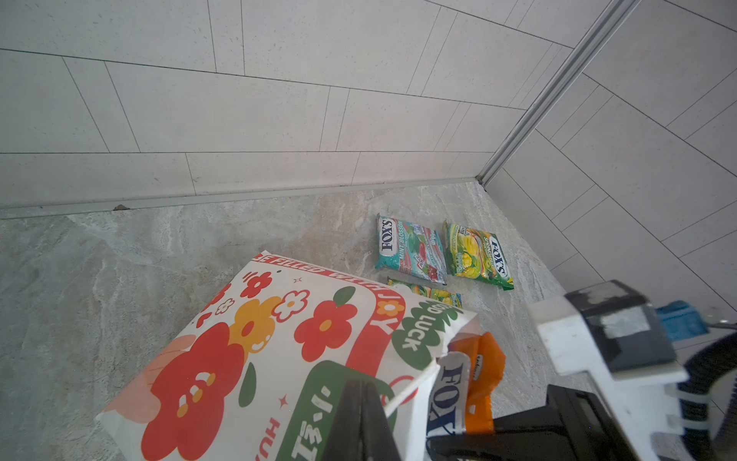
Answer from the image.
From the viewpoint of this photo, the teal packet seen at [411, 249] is 537 mm away.
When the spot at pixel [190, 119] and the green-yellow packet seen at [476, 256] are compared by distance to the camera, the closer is the spot at pixel [190, 119].
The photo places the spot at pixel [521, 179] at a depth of 730 mm.
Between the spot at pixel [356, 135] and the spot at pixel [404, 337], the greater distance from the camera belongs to the spot at pixel [356, 135].
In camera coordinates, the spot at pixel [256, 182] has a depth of 521 mm.
